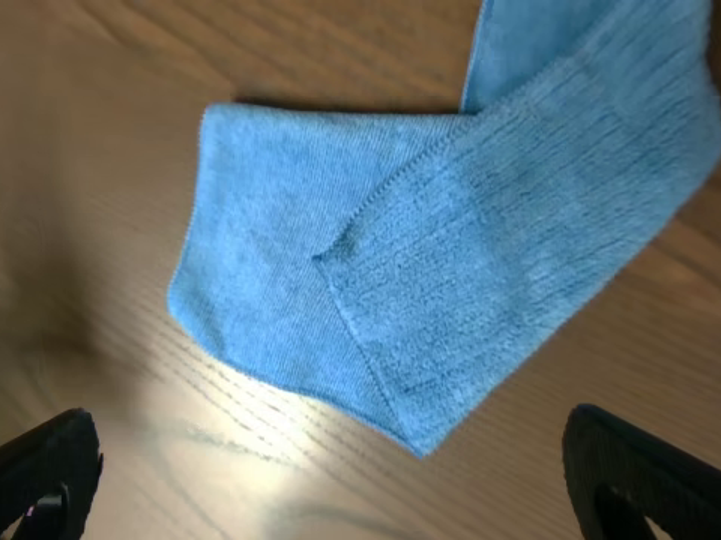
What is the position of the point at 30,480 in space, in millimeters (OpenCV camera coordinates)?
(-54, 34, 75)

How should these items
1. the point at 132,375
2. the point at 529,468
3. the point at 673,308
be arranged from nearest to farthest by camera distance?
1. the point at 673,308
2. the point at 529,468
3. the point at 132,375

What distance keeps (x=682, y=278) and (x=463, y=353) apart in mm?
105

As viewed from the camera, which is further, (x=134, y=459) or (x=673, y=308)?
(x=134, y=459)

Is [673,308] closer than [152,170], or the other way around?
[673,308]

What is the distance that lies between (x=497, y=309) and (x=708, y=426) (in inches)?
4.50

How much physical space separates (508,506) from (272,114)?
0.784 feet

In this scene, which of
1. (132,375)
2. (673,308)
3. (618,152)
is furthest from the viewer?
(132,375)

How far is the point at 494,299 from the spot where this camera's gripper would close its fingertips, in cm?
15.2

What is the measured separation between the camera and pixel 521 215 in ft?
0.727

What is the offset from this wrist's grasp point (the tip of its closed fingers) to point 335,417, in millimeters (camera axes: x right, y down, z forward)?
(-7, 50, 183)

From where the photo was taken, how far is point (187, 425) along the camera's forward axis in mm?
299

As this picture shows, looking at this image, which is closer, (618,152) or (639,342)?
(618,152)

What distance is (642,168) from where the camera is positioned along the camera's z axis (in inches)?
8.47

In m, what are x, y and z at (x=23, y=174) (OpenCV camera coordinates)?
(-0.219, -0.062, 0.297)

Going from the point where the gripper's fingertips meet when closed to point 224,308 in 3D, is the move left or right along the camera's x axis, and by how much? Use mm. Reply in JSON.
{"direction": "left", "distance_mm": 70}

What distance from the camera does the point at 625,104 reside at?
0.213 m

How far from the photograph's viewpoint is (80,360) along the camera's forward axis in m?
0.309

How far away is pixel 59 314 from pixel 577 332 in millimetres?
311

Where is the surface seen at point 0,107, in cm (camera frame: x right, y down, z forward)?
(-23.2, -10.5, 29.3)

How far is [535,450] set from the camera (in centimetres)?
25.8

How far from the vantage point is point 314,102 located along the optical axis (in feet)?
0.833

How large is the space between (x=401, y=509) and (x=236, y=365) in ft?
0.407

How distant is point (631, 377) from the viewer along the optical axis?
0.244 m

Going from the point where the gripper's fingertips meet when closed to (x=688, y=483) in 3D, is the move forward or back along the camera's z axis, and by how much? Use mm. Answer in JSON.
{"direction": "back", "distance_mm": 27}

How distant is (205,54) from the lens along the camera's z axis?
262mm

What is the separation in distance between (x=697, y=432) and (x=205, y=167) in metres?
0.275
